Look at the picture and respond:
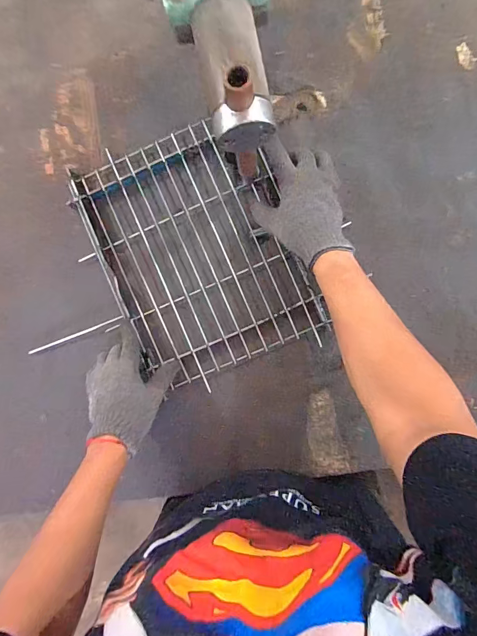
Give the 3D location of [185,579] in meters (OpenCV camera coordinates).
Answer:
(-0.038, 0.190, 0.273)

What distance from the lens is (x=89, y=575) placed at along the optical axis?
412 millimetres

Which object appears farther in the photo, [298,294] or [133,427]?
[298,294]

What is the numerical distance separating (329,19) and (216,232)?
1.169ft

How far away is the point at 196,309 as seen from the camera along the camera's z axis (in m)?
0.563

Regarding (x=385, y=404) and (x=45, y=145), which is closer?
(x=385, y=404)

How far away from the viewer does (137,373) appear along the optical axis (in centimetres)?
51.9

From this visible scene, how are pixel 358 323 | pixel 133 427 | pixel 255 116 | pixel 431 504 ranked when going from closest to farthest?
1. pixel 431 504
2. pixel 255 116
3. pixel 358 323
4. pixel 133 427

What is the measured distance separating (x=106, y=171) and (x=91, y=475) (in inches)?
17.00

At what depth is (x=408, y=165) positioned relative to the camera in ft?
1.817

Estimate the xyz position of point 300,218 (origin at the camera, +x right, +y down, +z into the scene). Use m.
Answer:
(0.078, -0.126, 0.480)

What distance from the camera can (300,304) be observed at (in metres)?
0.547

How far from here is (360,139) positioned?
0.560 meters

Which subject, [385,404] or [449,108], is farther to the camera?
[449,108]

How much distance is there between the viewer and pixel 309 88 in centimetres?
56.2

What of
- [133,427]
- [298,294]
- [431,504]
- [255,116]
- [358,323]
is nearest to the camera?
[431,504]

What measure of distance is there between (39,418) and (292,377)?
39.4cm

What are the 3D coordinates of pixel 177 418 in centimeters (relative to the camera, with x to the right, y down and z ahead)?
(-9.2, 15.0, 56.3)

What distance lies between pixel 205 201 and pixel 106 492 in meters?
0.414

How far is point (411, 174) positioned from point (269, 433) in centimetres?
43.4

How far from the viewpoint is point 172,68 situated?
0.566m

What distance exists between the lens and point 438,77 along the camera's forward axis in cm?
55.3
